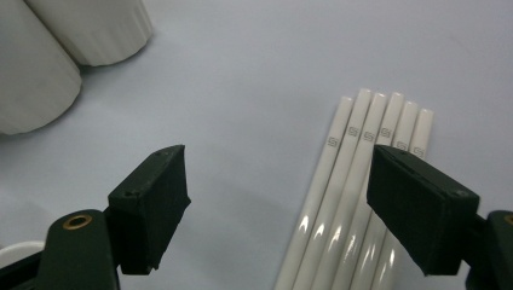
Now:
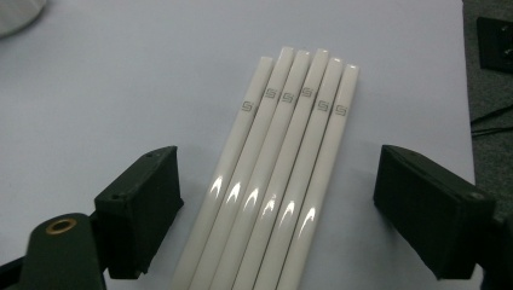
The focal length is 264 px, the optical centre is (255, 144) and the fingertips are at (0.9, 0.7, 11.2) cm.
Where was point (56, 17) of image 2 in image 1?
[158, 48]
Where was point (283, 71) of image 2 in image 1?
[362, 111]
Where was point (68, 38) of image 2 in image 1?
[168, 67]
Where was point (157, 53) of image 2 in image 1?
[247, 86]
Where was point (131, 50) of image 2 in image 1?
[223, 81]
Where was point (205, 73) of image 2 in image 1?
[290, 107]
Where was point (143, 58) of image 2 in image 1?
[234, 90]
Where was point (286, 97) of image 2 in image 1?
[366, 135]
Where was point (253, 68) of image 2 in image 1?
[334, 106]
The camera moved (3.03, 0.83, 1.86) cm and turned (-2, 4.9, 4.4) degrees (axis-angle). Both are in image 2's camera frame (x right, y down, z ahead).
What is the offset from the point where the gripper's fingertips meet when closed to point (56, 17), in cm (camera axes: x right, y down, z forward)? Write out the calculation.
Same point in image 1: (158, 48)
Lens distortion: small
Corrected for the turn = (158, 48) rotated by (2, -4.9, -4.4) degrees = (122, 43)
Shift in x = 122 - 56 = 66 px
Pixels from centre = 122 - 255 = -133 px
Depth = (focal length * move right - pixels from centre * move ahead) / shift = (264 * 3.03 - (-133) * 1.86) / 66 = (799.92 - (-247.38)) / 66 = 1047.3 / 66 = 15.9 cm
Right of the camera ≈ -12.2 cm
Down from the camera ≈ -7.8 cm
Offset = (right, down, depth) - fingertips = (-12.2, -7.8, 15.9) - (0.9, 0.7, 11.2) = (-13.1, -8.5, 4.7) cm
Between the fingers? no
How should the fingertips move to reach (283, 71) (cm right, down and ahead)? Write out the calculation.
Same point in image 1: (362, 111)
Lens distortion: small
Corrected for the turn = (362, 111) rotated by (2, -4.9, -4.4) degrees = (334, 96)
Shift in x = 334 - 283 = 51 px
Pixels from centre = 334 - 255 = 79 px
Depth = (focal length * move right - pixels from centre * move ahead) / shift = (264 * 3.03 - 79 * 1.86) / 51 = (799.92 - 146.94) / 51 = 652.98 / 51 = 12.8 cm
Right of the camera = (x - centre x) * depth / focal length = (283 - 255) * 12.8 / 264 = 1.4 cm
Down from the camera = (y - centre y) * depth / focal length = (71 - 144) * 12.8 / 264 = -3.5 cm
Offset = (right, down, depth) - fingertips = (1.4, -3.5, 12.8) - (0.9, 0.7, 11.2) = (0.5, -4.2, 1.6) cm
Between the fingers? no
